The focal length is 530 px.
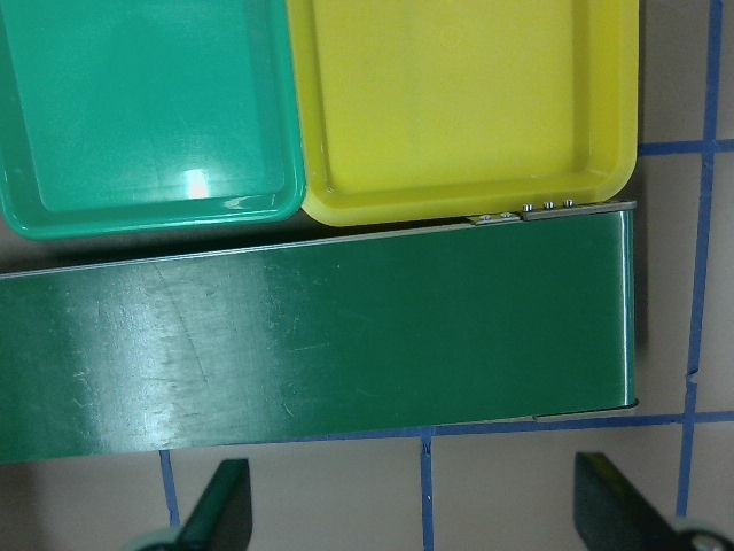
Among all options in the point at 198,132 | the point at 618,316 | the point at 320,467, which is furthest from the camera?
the point at 320,467

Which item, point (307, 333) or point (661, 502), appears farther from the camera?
point (661, 502)

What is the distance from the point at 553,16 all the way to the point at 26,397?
50.4 cm

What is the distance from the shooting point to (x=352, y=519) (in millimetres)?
505

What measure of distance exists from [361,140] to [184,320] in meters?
0.199

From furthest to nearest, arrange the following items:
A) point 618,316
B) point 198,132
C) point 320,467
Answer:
point 320,467 → point 198,132 → point 618,316

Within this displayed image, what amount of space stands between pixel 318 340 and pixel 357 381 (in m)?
0.044

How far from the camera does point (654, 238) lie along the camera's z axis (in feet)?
1.457

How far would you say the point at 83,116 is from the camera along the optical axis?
0.429 m

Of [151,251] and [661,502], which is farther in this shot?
[661,502]

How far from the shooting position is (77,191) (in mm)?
442

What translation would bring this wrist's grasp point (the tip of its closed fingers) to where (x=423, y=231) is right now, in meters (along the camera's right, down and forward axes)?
(0.025, -0.089, 0.222)

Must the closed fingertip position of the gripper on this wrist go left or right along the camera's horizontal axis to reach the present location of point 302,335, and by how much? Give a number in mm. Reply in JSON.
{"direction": "left", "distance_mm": 65}

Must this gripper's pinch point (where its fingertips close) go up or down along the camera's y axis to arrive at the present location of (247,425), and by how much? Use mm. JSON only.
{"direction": "down", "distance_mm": 60}

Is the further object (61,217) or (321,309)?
(61,217)

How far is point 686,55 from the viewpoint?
0.414 meters

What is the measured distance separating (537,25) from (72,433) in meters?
0.484

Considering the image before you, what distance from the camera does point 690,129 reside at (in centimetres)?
42.6

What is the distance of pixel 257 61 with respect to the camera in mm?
416

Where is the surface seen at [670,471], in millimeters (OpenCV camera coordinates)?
(276, 185, 490)

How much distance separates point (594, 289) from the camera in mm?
389

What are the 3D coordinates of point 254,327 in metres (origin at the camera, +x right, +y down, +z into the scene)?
(-0.090, 0.042, 0.398)

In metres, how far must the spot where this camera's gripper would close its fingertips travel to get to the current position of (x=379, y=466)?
0.354

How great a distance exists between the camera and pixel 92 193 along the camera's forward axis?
442mm

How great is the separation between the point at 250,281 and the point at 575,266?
9.36 inches

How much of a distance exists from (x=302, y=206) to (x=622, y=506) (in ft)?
1.105

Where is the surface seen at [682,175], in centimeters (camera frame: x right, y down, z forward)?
(25.3, -7.9, 43.3)
